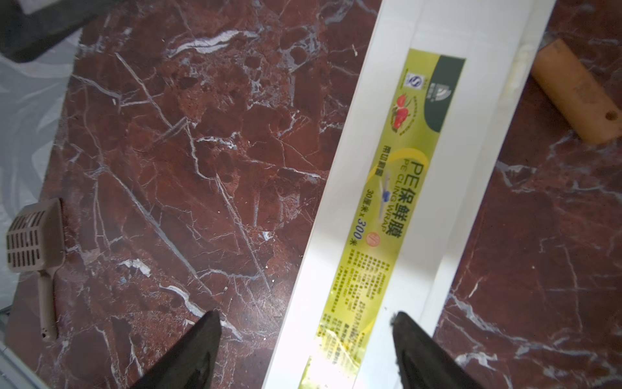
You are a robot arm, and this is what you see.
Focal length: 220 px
Viewed through the wrist-mounted camera, the yellow-green label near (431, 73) is displaced vertically from the gripper's boresight by 9.1 centimeters up.
The gripper's remaining advance to be level with the yellow-green label is 9.8 centimeters.
Lining my fingers up with the yellow-green label takes a sideways move of 8.1 centimeters right.
